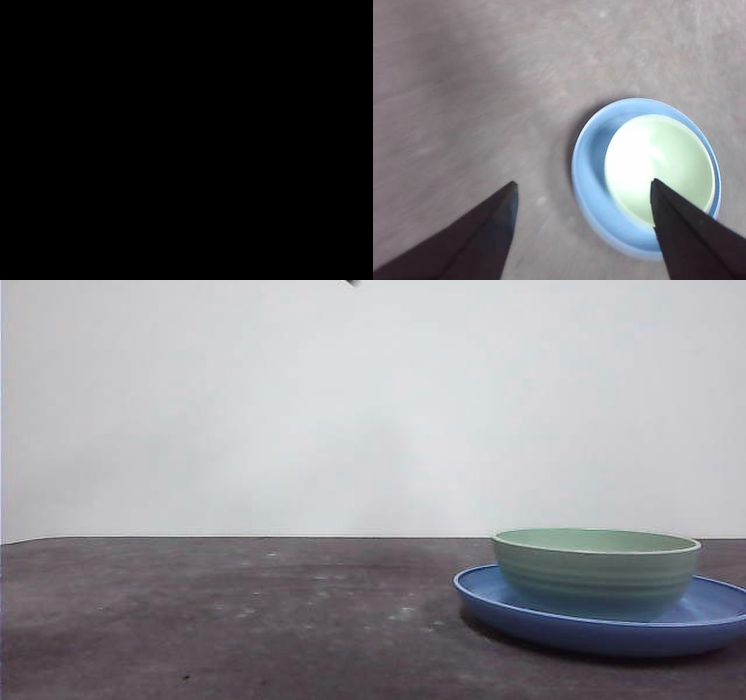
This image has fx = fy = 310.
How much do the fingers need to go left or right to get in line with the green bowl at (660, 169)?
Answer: 10.2 cm to the right
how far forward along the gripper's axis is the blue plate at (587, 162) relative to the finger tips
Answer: Approximately 25.0 cm
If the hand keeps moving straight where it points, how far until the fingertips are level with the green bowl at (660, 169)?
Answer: Approximately 27.4 cm
